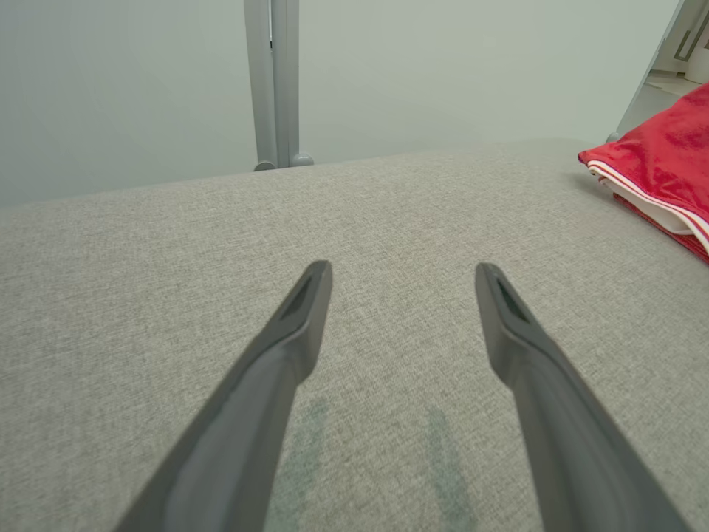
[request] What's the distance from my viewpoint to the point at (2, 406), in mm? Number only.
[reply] 134
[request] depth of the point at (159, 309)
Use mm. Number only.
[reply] 173
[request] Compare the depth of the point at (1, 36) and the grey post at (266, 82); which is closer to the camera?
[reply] point at (1, 36)
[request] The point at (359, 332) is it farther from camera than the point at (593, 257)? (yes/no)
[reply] No
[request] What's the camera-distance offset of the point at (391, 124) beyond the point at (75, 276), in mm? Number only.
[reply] 483
